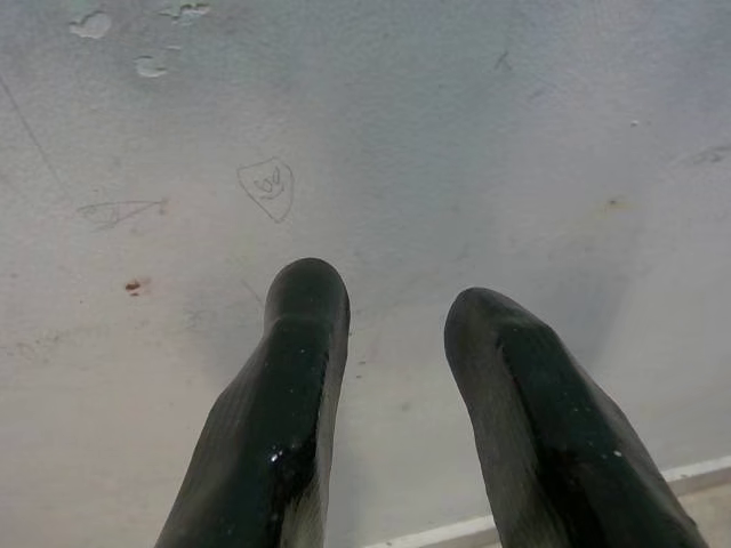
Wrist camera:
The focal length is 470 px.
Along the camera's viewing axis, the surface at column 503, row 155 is 30.0 centimetres out.
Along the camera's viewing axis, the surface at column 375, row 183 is 29.2 centimetres out.
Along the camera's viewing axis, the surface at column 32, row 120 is 22.4 centimetres out.
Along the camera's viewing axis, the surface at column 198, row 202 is 27.2 centimetres out.
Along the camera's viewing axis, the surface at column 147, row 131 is 24.0 centimetres out.
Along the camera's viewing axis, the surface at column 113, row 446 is 39.6 centimetres out.
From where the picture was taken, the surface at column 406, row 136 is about 27.6 centimetres away.
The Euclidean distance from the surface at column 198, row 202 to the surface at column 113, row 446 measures 25.7 centimetres.
